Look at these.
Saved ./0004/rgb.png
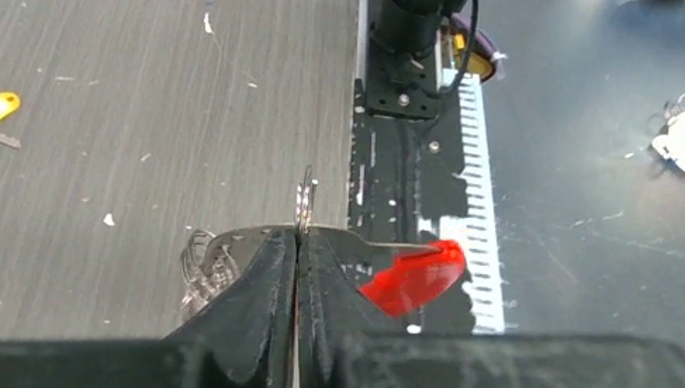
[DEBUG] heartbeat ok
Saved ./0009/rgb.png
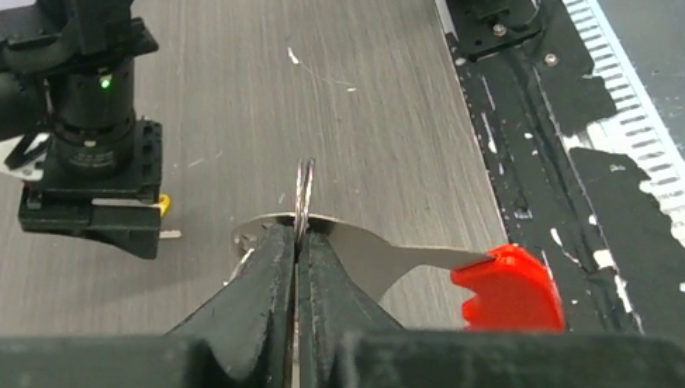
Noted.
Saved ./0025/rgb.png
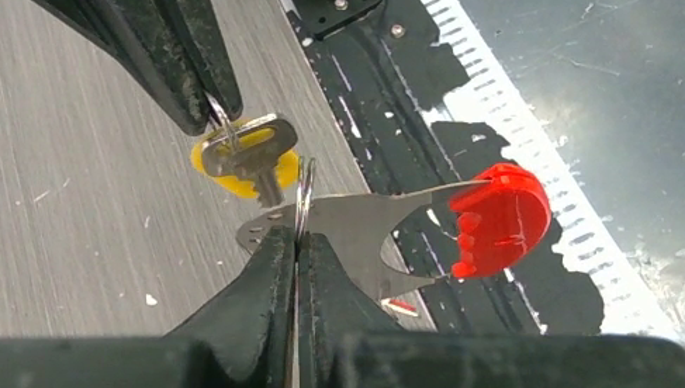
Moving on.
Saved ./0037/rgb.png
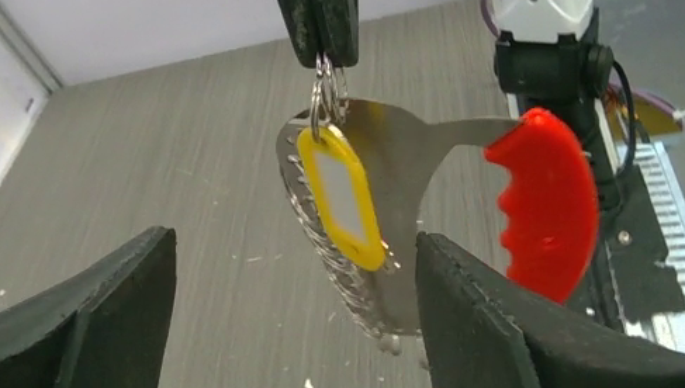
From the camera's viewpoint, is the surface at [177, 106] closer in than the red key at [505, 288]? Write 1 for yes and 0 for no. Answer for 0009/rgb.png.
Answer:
0
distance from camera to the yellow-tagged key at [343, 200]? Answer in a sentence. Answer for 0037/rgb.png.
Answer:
It's roughly 6.1 in from the lens.
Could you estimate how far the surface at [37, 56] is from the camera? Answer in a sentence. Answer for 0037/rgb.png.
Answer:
I'd say 37.4 in.
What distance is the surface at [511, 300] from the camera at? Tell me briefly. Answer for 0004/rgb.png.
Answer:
Roughly 19.8 in.
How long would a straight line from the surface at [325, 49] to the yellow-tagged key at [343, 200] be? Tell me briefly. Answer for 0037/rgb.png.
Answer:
Roughly 1.5 in.
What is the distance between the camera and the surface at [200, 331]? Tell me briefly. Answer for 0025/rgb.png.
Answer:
3.3 in, roughly.
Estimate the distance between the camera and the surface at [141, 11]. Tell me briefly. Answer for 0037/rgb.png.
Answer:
Looks like 34.7 in.
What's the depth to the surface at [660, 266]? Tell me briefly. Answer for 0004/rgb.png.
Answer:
About 21.5 in from the camera.
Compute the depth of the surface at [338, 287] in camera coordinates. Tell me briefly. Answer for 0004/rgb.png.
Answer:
4.1 in or so.
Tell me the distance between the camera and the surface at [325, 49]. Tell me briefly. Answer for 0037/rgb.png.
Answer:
Around 5.4 in.
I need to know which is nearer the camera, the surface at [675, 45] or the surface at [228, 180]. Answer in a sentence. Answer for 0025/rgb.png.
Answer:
The surface at [228, 180] is closer to the camera.
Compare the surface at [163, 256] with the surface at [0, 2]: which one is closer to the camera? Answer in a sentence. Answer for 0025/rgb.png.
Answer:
I'd say the surface at [163, 256].
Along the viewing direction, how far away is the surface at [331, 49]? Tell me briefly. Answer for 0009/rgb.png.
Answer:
Looks like 24.1 in.
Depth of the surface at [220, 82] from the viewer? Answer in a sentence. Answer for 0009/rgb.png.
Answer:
It's roughly 25.5 in from the lens.
